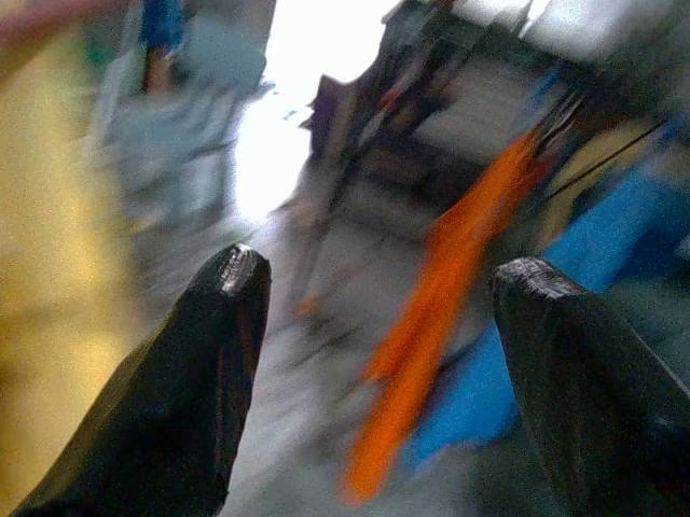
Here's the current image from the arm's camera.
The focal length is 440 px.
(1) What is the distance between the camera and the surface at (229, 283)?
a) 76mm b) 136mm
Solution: a
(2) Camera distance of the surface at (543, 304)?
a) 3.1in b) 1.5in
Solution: a
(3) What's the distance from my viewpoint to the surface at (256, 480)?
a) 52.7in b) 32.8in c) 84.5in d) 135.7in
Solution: b
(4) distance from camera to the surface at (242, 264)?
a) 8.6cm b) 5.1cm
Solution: a
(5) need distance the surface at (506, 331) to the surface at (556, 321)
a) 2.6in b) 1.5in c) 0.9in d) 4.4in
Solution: c
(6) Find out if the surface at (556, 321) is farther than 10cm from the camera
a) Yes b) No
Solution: b
